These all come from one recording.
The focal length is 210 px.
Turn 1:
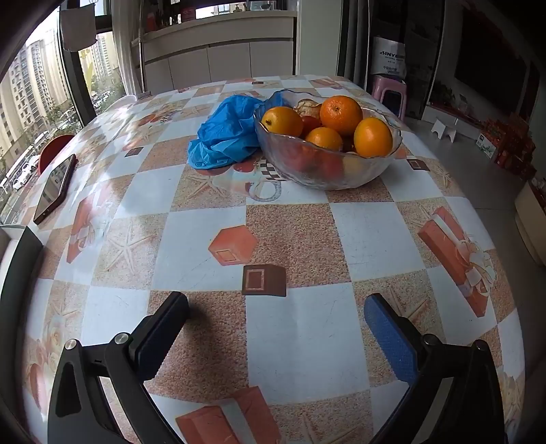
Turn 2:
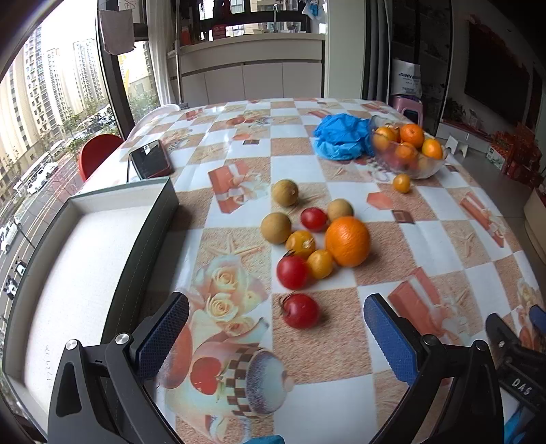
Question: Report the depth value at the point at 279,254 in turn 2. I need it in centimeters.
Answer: 17.0 centimetres

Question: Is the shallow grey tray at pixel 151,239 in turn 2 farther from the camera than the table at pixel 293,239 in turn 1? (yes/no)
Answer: yes

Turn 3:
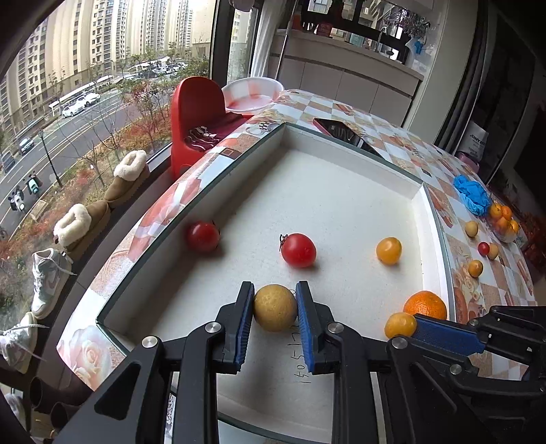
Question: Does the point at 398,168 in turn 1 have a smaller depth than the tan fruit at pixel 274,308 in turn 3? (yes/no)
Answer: no

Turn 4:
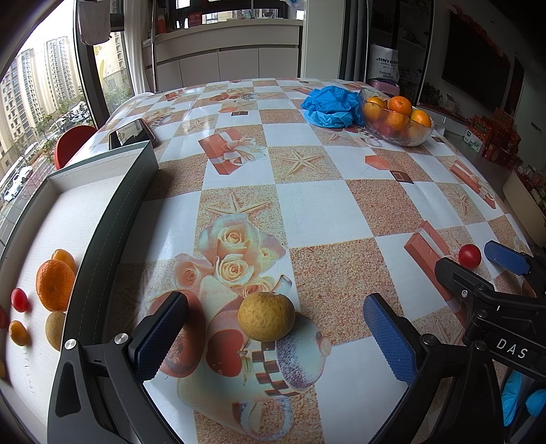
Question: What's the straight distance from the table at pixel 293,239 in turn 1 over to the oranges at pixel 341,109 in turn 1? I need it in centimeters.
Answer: 11.7 centimetres

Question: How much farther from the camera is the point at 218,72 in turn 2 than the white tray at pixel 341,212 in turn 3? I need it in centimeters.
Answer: 95.4 centimetres

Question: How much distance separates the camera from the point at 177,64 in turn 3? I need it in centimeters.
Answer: 105.0 centimetres

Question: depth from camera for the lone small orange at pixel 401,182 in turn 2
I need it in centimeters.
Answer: 21.1 centimetres

